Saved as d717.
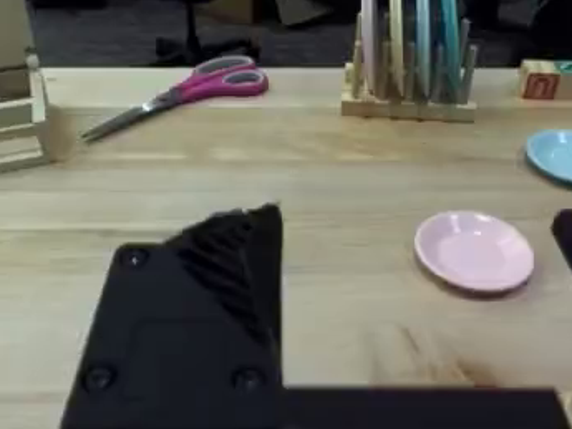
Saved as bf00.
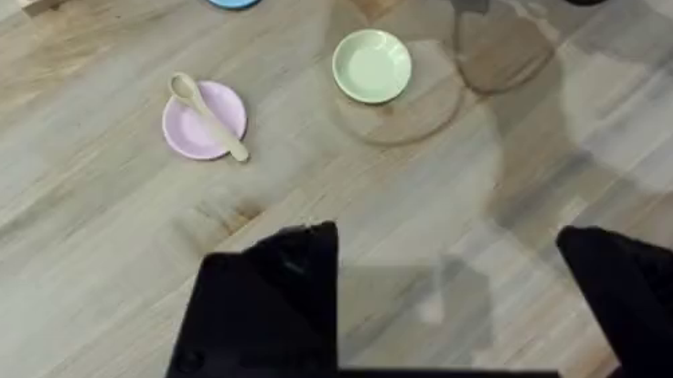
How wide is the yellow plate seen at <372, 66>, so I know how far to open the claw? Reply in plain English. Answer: Somewhere near 3.2in.
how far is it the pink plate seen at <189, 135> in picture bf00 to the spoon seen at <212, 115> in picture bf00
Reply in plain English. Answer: Around 1.1in.
